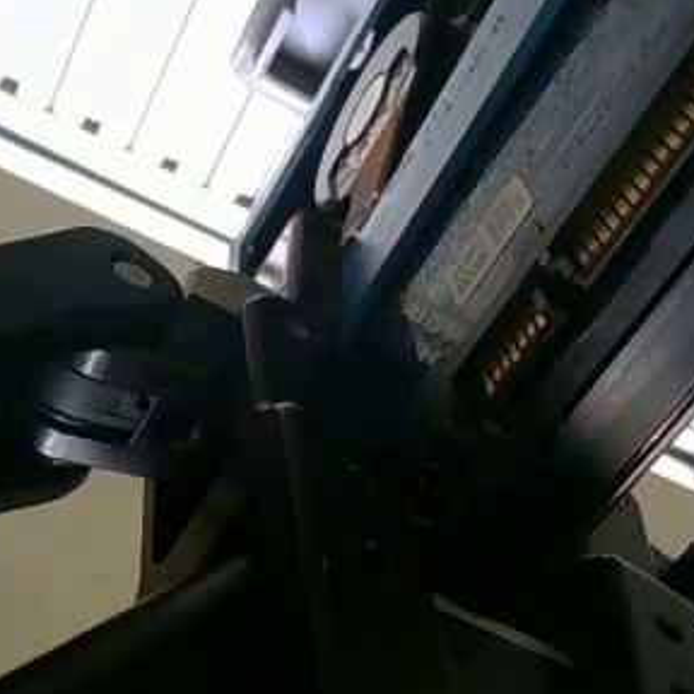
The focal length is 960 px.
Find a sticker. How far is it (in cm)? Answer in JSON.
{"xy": [509, 210], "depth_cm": 11.2}
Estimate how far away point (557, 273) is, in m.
0.103
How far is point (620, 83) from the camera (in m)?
0.101
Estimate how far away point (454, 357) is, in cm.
11.1
